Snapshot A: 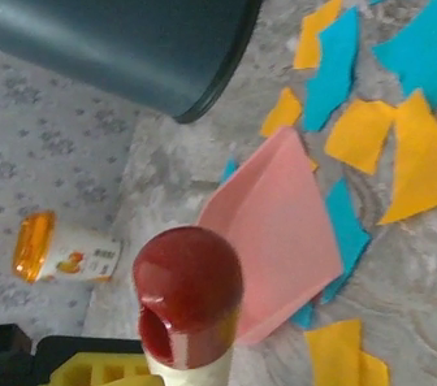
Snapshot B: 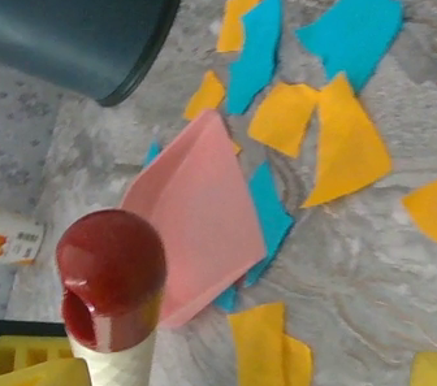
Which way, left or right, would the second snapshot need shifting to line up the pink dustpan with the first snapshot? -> right
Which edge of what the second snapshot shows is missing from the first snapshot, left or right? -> right
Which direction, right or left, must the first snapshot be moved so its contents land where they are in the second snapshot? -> left
